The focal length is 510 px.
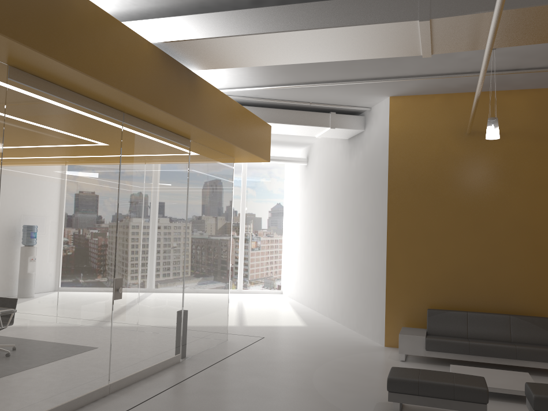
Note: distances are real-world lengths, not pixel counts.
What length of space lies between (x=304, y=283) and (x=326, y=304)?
210 centimetres

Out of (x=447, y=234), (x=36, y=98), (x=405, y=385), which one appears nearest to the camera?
(x=36, y=98)

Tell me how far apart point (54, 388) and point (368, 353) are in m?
5.13

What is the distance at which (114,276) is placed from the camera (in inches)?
234

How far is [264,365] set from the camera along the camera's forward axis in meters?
7.47

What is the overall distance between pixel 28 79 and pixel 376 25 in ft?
11.1

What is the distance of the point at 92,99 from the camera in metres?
5.50

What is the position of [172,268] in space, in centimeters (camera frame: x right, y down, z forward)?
(-143, 89, 724)

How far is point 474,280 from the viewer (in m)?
8.71

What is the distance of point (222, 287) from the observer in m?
8.89

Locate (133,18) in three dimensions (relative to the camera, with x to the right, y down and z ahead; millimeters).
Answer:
(-1741, -2308, 6307)

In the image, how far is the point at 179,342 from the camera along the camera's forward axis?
7.47 meters

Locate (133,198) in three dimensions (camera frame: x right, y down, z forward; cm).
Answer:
(-173, -8, 628)

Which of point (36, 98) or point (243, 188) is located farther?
point (243, 188)

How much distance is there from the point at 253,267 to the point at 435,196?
8.85 metres

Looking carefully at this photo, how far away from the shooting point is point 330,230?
40.5 ft

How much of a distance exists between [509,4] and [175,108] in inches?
147

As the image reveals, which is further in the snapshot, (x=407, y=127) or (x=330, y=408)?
(x=407, y=127)

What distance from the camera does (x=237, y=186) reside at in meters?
16.9

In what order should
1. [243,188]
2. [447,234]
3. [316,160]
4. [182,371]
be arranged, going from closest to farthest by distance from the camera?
[182,371] → [447,234] → [316,160] → [243,188]

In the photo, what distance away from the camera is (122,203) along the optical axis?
606cm

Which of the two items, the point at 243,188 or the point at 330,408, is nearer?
the point at 330,408

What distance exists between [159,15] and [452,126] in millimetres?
5391
